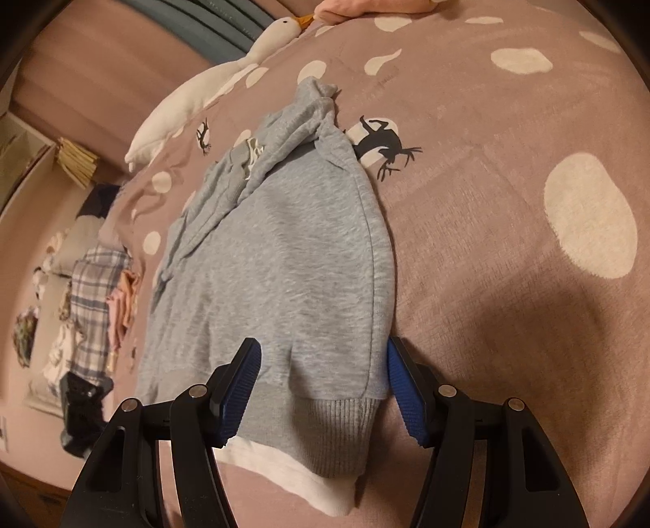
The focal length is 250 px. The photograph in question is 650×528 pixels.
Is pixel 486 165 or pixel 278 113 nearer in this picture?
pixel 486 165

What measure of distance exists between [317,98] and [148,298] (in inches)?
20.98

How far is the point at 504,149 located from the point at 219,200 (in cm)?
33.4

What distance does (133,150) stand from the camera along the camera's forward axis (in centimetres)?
57.9

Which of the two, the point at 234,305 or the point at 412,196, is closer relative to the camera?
the point at 412,196

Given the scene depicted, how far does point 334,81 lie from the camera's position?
0.30 meters

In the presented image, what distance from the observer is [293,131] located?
0.23m

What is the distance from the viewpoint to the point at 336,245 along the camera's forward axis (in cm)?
14.8

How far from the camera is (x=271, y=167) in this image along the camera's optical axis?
0.25 meters

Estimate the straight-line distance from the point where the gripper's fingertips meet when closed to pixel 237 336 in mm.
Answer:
89

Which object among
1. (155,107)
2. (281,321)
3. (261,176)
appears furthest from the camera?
(155,107)

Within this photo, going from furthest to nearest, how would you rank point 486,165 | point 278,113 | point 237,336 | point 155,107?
1. point 155,107
2. point 278,113
3. point 237,336
4. point 486,165

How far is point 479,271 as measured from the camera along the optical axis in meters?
0.10

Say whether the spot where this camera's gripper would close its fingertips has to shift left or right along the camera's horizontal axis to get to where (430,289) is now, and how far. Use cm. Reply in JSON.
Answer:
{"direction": "right", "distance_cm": 4.8}

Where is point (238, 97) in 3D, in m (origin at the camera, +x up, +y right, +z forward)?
(0.420, -0.199, 0.443)

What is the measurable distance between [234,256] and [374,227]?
156 millimetres

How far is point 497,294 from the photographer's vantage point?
0.09 metres

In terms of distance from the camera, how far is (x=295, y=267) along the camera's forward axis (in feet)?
0.49

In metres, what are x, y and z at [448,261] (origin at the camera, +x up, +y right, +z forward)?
(0.008, 0.059, 0.109)

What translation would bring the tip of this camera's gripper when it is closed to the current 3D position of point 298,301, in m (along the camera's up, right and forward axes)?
(0.025, -0.015, 0.003)

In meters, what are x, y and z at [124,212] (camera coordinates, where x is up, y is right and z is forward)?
(0.228, -0.684, 0.632)

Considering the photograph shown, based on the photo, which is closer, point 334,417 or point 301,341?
point 334,417

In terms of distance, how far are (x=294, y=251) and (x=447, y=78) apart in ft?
0.71

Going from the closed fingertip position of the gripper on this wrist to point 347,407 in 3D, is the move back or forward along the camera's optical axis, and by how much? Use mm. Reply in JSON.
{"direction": "back", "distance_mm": 31}

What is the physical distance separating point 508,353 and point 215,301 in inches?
9.17

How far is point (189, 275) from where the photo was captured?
314 mm

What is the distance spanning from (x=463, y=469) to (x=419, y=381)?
39 mm
